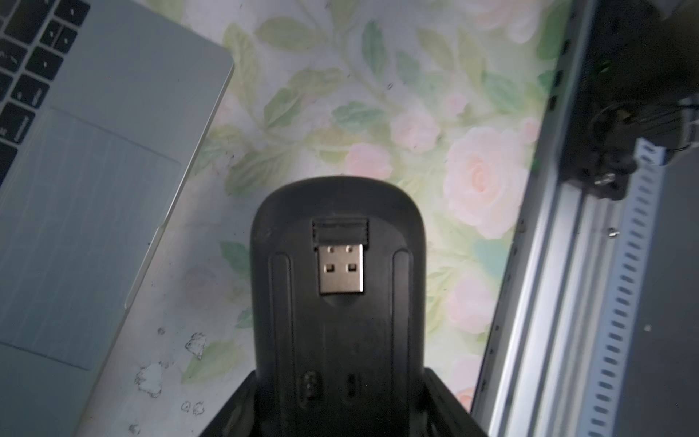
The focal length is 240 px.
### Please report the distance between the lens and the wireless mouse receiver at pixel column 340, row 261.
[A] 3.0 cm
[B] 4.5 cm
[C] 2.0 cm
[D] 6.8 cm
D

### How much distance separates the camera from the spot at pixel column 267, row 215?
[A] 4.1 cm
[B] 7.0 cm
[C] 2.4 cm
B

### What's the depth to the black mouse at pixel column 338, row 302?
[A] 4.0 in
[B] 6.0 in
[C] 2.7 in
C

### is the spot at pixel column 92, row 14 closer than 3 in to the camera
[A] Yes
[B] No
B

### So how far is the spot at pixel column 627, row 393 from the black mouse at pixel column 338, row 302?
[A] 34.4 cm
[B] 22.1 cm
A

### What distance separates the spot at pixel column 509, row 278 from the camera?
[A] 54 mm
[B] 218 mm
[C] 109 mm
B

